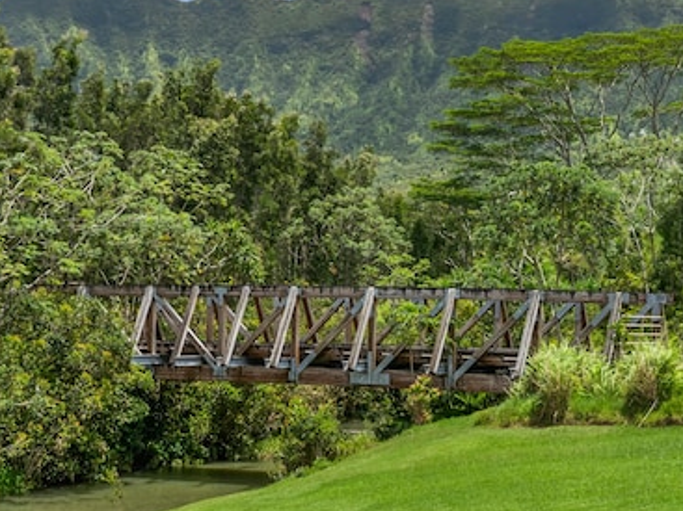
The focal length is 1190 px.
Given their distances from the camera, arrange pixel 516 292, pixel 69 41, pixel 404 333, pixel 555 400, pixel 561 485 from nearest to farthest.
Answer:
pixel 561 485, pixel 555 400, pixel 516 292, pixel 404 333, pixel 69 41

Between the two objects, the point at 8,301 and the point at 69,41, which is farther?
the point at 69,41

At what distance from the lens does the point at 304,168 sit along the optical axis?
56187 mm

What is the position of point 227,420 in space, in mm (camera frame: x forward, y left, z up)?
(32615, 3128, -4565)

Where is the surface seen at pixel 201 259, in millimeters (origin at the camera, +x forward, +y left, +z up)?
(36887, 4340, -116)

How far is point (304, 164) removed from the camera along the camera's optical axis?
56.6 metres

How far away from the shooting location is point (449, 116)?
56.1 m

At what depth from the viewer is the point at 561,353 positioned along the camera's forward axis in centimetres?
1929

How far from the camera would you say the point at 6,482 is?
2481 cm

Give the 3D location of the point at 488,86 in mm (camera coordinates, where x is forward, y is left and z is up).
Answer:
(53465, -6507, 7505)

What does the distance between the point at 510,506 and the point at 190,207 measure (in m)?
34.8

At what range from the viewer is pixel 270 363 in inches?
1069

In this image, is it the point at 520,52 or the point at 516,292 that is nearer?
the point at 516,292

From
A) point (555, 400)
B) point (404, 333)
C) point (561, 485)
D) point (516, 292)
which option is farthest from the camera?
point (404, 333)

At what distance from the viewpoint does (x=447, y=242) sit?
6236 cm

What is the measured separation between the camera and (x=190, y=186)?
4261 cm

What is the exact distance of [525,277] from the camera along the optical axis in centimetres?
4041

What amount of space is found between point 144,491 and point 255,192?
86.8 ft

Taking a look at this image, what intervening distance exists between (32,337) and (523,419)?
12683 millimetres

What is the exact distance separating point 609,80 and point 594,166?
12089 millimetres

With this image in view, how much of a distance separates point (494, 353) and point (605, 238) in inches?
436

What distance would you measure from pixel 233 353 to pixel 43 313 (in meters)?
4.79

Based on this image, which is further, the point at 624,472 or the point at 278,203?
the point at 278,203
